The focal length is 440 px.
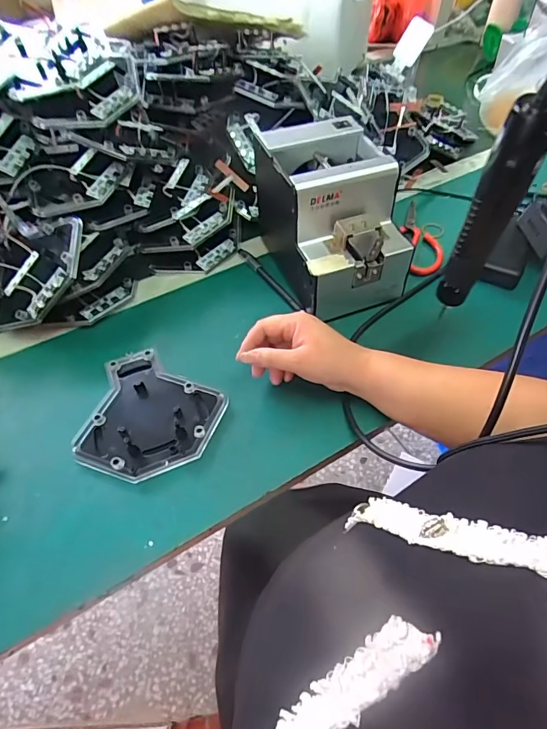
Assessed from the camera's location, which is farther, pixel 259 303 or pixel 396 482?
pixel 396 482

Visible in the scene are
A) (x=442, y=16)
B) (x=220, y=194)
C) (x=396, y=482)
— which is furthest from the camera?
(x=442, y=16)

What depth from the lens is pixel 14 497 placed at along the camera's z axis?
0.420m

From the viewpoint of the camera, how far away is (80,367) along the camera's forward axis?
0.511m

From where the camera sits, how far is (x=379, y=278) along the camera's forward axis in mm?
519

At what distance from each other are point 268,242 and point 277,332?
0.230m

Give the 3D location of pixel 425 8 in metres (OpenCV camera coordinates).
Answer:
(0.439, -1.004, 1.295)

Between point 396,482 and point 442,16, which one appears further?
point 442,16

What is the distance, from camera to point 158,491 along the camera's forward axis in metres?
0.416

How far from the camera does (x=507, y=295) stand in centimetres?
56.5

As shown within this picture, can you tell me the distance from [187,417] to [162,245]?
0.245 m

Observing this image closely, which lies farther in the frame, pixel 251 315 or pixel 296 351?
pixel 251 315

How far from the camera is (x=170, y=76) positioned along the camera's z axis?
0.592m

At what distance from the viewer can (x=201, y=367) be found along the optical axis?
50.3cm

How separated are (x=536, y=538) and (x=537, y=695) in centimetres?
6.5

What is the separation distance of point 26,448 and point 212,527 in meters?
0.207

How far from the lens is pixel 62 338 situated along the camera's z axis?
0.543 m

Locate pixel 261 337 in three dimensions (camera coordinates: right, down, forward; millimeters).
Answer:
(-11, -27, 460)

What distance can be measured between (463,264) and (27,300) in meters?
0.477

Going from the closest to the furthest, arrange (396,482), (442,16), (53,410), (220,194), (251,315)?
(53,410)
(251,315)
(220,194)
(396,482)
(442,16)

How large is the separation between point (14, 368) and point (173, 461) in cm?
23.4

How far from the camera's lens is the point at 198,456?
432 mm

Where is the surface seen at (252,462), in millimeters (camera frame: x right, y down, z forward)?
(-20, 99, 433)
